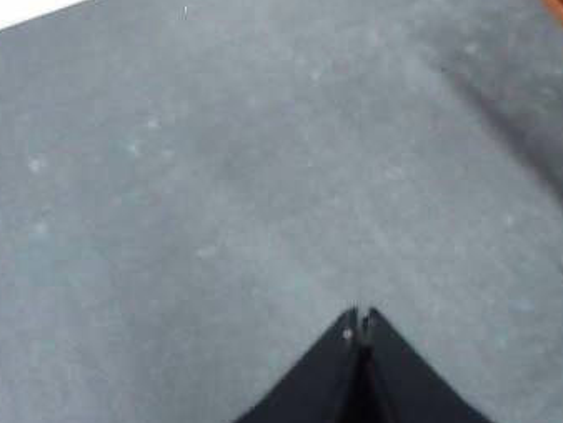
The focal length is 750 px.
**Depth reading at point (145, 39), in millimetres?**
770

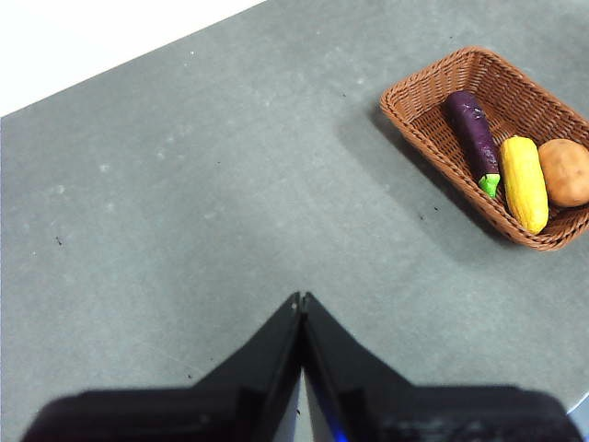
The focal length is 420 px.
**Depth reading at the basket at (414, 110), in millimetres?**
610

